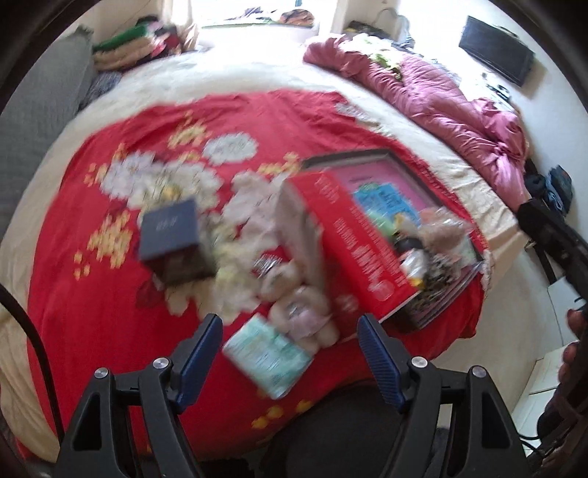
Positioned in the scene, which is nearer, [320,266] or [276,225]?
[320,266]

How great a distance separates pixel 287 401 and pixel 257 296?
0.126 metres

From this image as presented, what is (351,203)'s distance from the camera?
0.237 m

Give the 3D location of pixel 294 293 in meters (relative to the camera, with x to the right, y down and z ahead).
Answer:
(0.003, 0.038, 0.238)

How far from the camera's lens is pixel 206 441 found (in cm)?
17.6

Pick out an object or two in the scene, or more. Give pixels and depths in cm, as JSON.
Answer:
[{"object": "plush bear", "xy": [305, 312], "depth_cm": 22.5}, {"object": "pale green tissue pack", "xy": [268, 355], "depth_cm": 20.0}]

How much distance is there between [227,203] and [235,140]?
184mm

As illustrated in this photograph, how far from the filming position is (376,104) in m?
0.651

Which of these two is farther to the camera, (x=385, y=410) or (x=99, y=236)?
(x=99, y=236)

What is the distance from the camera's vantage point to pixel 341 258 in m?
0.199

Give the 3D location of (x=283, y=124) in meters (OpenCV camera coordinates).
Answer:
(-0.018, -0.308, 0.459)

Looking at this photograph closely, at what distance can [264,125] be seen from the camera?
449 millimetres

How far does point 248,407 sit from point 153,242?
204mm

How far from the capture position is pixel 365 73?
0.702 m

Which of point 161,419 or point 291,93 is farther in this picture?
point 291,93

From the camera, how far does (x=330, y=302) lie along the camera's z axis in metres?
0.221

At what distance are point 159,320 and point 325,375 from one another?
0.664ft

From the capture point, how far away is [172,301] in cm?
24.6
